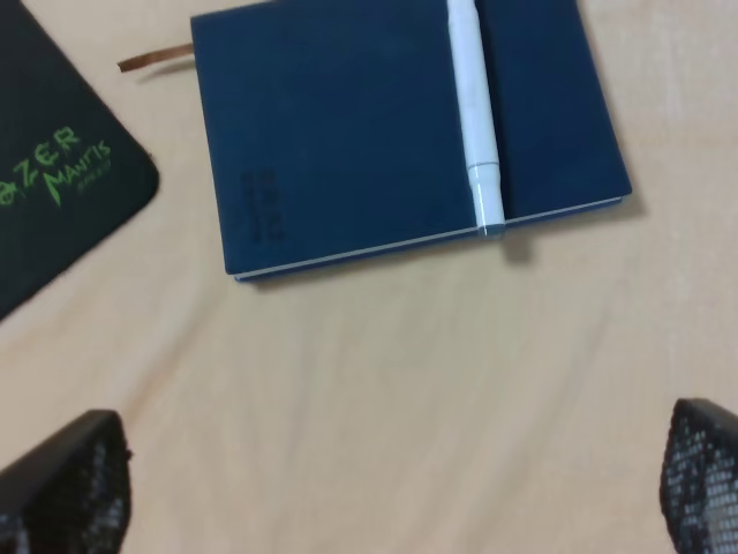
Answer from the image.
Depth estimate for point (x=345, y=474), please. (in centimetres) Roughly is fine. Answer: 35cm
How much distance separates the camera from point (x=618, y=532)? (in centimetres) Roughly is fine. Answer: 34cm
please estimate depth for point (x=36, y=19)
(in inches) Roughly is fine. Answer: 16in
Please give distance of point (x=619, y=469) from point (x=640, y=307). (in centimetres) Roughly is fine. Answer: 8cm
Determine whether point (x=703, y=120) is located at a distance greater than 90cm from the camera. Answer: No
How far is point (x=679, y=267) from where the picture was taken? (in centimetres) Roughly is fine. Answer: 36cm
